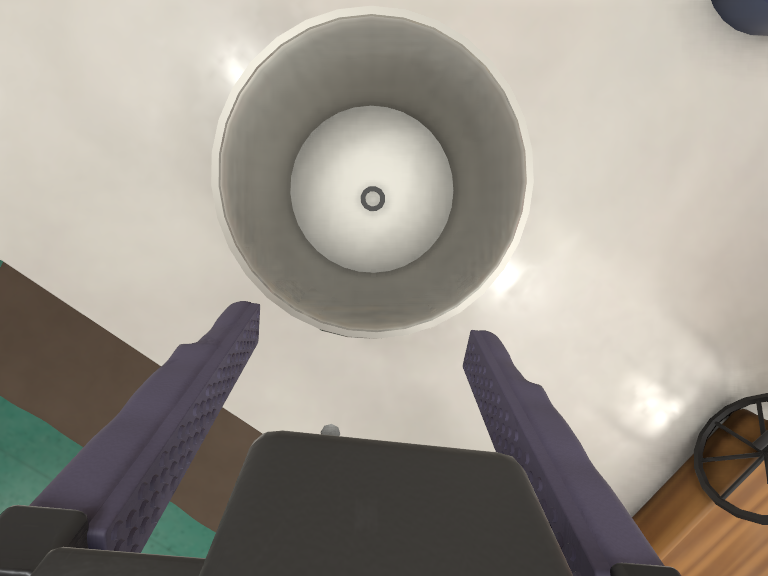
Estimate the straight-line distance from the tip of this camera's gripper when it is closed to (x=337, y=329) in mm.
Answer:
94

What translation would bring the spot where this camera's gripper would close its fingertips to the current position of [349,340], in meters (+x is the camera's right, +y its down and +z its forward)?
(-0.025, 0.031, 0.239)

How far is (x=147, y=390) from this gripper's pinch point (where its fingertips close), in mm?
82

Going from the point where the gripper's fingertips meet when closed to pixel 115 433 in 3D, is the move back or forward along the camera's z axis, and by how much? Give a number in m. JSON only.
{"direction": "back", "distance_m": 0.080}

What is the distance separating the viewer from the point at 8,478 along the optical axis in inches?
55.84

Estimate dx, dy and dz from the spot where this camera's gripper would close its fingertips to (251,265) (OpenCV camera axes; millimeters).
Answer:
(-70, -32, 82)

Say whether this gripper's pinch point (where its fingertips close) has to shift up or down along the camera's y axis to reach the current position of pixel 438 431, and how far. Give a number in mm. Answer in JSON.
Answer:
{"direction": "down", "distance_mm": 125}

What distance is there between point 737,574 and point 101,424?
1605mm

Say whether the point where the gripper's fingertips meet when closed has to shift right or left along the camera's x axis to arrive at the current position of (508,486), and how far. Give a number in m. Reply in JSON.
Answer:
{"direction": "right", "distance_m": 0.021}

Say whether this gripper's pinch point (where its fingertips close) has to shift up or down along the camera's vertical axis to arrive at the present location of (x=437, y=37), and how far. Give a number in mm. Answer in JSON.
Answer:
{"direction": "up", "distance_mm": 155}

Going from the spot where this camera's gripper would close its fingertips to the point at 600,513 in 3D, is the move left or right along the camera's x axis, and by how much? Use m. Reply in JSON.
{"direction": "right", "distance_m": 0.051}

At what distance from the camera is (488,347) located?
0.15 meters

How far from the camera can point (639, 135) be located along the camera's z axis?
38.1 centimetres

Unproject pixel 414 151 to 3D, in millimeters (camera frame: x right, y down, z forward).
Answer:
(26, -119, 372)

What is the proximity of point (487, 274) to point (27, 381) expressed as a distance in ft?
5.42

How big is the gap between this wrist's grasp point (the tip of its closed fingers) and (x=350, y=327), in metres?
0.09

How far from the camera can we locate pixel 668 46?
1.206 feet

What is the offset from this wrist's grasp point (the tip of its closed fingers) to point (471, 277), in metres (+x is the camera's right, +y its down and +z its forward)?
(0.063, -0.025, 0.103)

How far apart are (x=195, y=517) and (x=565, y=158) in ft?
5.33

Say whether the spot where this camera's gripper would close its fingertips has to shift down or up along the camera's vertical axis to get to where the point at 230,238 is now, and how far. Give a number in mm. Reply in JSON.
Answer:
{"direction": "up", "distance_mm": 47}
